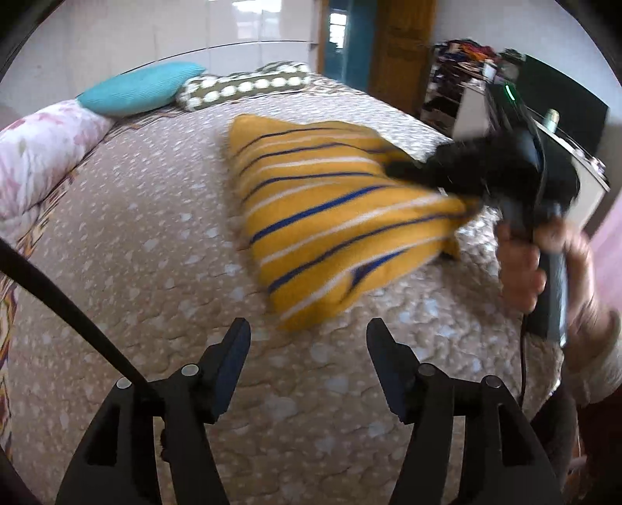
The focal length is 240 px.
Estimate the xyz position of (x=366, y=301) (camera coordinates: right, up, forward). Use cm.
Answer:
(4.3, -3.0, 17.1)

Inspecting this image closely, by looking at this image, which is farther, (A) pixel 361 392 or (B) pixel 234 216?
(B) pixel 234 216

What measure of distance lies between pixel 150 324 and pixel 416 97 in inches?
112.01

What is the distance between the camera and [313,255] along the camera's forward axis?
16.1cm

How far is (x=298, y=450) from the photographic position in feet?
0.343

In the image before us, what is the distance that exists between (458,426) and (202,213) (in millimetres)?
301

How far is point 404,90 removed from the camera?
6.732 feet

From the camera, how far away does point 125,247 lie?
200mm

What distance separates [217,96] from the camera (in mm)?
525

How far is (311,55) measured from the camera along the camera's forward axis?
5.140ft

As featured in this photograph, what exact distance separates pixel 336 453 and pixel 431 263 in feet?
0.576

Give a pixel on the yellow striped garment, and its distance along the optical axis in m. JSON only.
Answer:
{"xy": [331, 218], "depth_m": 0.166}

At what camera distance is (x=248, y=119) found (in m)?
0.282

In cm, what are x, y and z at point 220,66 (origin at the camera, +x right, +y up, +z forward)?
(-71.7, 157.8, 136.7)

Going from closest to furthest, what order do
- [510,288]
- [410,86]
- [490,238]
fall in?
1. [510,288]
2. [490,238]
3. [410,86]

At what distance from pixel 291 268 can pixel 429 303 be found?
113 mm

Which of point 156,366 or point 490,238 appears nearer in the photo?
point 156,366

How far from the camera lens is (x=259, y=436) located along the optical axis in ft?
0.356
